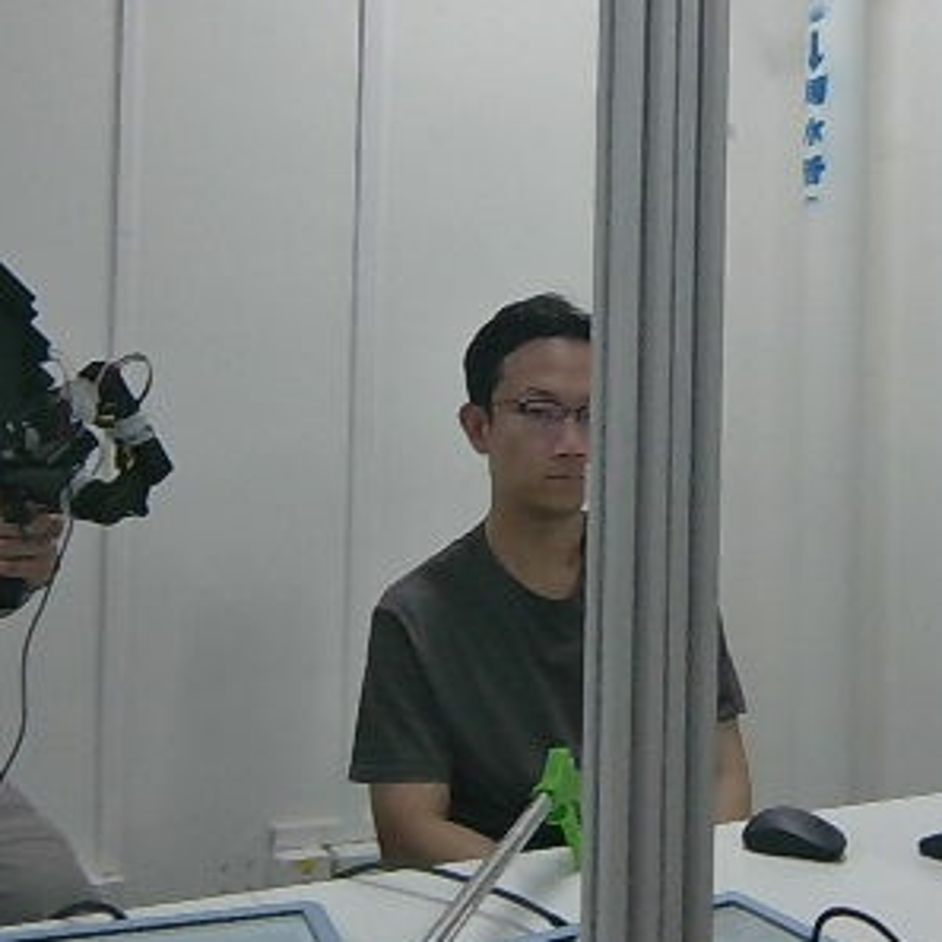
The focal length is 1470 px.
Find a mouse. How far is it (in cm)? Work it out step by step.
Position in the image: (781, 829)
Edge pixels: (747, 825), (844, 839)
Span in pixels = √((844 - 747)² + (839 - 825)²) = 98 px
Actual span ≈ 9.9 cm
Depth = focal length × actual span / span in pixels = 1470 × 9.9 / 98 = 148.5 cm
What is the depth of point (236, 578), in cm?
254.4
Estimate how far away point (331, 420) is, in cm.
262.1
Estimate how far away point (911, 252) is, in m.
2.759
